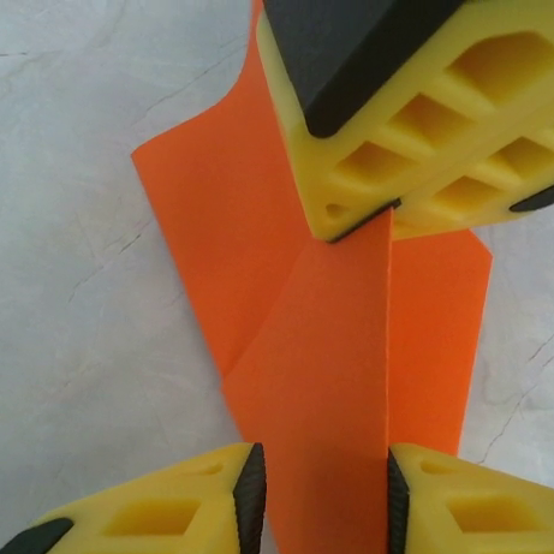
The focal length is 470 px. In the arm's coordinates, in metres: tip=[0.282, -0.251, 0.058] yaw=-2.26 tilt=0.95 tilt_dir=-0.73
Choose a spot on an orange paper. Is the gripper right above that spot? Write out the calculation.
Orange paper: at (325, 361)
Spot straight below the gripper: (319, 473)
Error right in the image ≈ 0.000 m
Error up in the image ≈ 0.021 m
Image right, in the arm's axes = (cos(yaw), sin(yaw)) = (cos(-2.26), sin(-2.26)) = (-0.636, -0.772)
Image up, in the arm's axes = (-sin(yaw), cos(yaw)) = (0.772, -0.636)
Move = error right × image right + error up × image up = 0.000 × (-0.636, -0.772) + 0.021 × (0.772, -0.636) = (0.016, -0.013) m
Goal = tip + move = (0.282, -0.251) + (0.016, -0.013) = (0.298, -0.264) m
Length of the move = √(0.016² + (-0.013)²) = 0.021 m
Lined up (within 0.02 m)? 0.021 ≥ 0.02, so no
